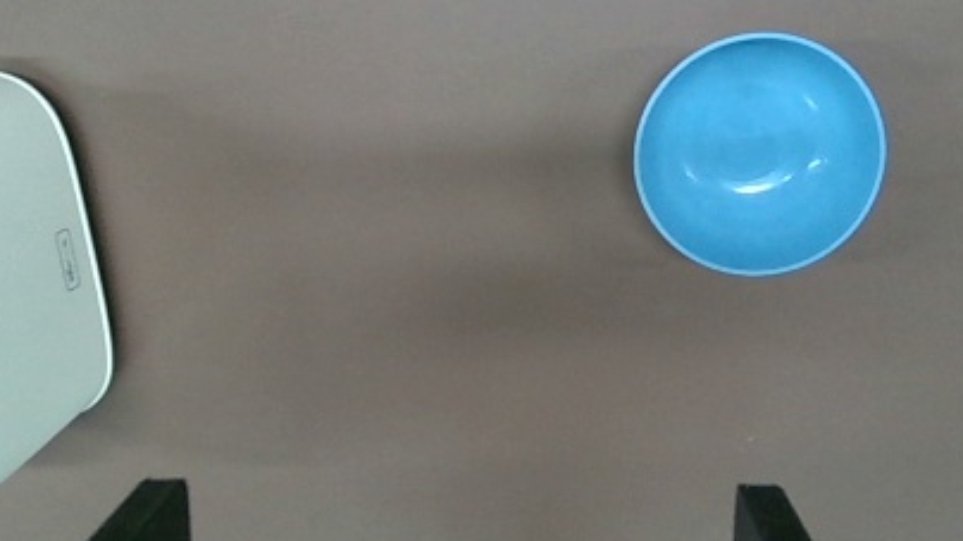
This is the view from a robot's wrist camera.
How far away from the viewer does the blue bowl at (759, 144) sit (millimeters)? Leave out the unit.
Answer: 537
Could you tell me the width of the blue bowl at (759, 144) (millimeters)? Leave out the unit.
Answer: 134
